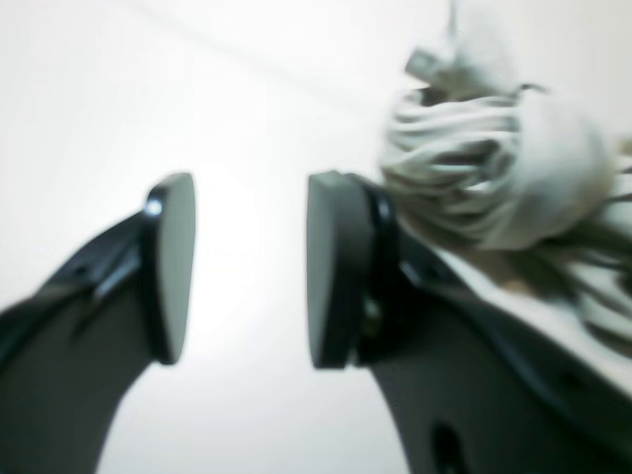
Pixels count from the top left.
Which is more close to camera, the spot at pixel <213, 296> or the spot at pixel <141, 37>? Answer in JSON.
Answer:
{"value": "spot at pixel <213, 296>"}
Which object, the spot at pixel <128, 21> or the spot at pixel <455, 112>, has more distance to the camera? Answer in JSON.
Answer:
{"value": "spot at pixel <128, 21>"}
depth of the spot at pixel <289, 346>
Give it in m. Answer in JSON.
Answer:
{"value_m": 0.258}
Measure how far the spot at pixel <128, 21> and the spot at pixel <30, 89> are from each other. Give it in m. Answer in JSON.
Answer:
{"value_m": 0.126}
